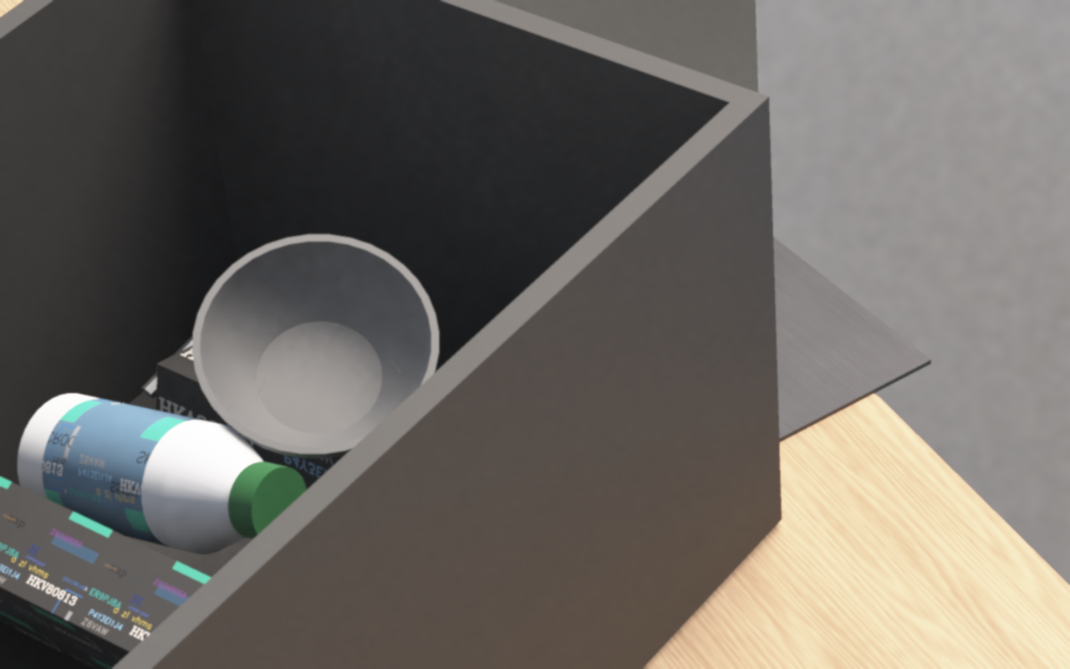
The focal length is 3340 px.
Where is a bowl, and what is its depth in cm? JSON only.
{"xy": [313, 344], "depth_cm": 135.0}
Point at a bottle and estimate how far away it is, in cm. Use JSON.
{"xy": [153, 473], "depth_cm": 129.0}
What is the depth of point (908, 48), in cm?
200.3
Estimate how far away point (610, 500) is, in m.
1.284
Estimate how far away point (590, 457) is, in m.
1.259
